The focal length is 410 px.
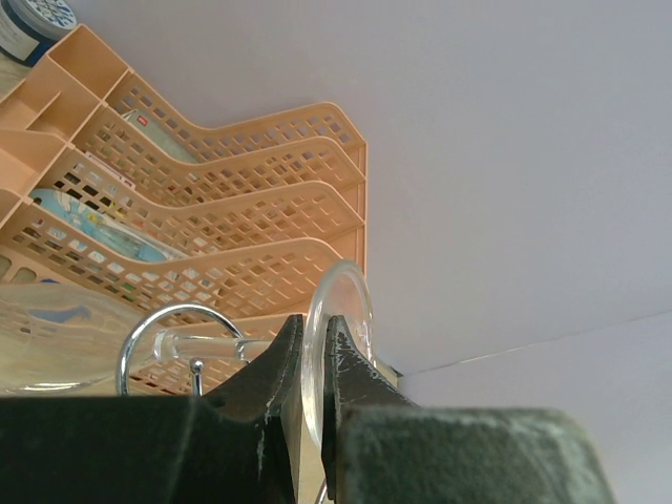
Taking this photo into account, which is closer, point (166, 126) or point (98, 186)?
point (98, 186)

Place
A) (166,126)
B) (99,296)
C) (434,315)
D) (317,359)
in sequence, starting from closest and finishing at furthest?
1. (317,359)
2. (99,296)
3. (166,126)
4. (434,315)

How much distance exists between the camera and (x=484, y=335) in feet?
2.942

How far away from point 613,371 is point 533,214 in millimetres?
387

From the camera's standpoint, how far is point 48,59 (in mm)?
415

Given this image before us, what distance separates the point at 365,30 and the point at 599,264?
1.857 feet

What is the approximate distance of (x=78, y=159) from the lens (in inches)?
16.19

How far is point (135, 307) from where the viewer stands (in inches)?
18.63

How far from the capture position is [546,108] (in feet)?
1.737

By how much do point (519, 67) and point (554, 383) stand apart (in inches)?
25.09

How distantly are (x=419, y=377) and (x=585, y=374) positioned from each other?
370 millimetres

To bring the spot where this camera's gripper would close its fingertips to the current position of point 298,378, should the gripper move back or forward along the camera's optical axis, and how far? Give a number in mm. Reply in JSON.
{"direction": "back", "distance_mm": 53}

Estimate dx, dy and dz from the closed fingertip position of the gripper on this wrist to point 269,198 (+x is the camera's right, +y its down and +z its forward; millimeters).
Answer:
(-70, -86, 295)

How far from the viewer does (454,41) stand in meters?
0.480

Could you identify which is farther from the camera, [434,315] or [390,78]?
[434,315]

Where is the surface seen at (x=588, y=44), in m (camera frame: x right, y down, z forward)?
(0.289, -0.247, 0.472)

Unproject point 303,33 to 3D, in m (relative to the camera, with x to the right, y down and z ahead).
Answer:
(-0.045, -0.266, 0.485)

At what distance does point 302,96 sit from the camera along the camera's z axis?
1.772 ft

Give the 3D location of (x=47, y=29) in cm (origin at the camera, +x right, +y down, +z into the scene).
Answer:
(-32.9, -25.3, 45.2)

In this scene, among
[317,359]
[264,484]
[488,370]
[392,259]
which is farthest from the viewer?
[488,370]

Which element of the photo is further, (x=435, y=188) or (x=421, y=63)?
(x=435, y=188)

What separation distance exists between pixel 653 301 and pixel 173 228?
863 millimetres

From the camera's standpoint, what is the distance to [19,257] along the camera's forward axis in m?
0.399

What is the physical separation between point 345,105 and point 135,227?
1.007 feet

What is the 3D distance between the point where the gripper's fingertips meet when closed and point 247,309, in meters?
0.337

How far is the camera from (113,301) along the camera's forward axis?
1.464ft

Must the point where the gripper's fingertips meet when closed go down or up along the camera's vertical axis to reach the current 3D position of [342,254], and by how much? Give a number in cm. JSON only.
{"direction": "up", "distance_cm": 2.6}
